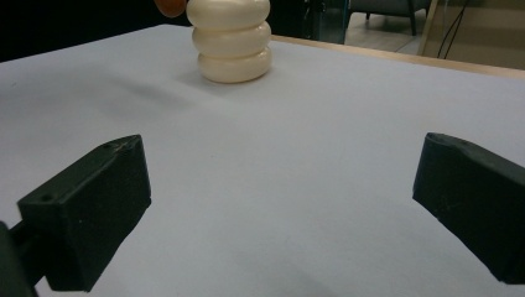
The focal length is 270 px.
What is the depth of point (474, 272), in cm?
13.5
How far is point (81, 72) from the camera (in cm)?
43.0
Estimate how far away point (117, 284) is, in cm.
14.4
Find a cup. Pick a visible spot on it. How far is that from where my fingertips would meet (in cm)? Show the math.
Where the fingertips would meet: pixel (283, 163), depth ≈ 11.2 cm
Cup: pixel (232, 40), depth ≈ 31.8 cm
Forward = object depth − fingertip depth = 31.8 − 11.2 = 20.6 cm
Right of the fingertips ≈ -4.4 cm
Down from the fingertips ≈ -13.4 cm
Straight-line distance = √(forward² + right² + down²) = √(20.6² + (-4.4)² + (-13.4)²) = 25.0 cm
